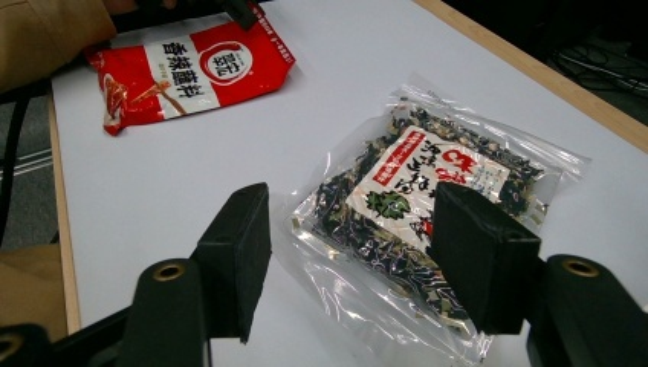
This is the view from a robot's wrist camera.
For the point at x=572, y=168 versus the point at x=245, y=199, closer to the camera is the point at x=245, y=199.
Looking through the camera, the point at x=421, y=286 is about 23.1 cm away.
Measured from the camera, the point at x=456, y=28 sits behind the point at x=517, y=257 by 42.7 cm.
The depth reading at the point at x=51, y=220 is 104.1 cm.
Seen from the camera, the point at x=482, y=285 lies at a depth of 7.4 cm.
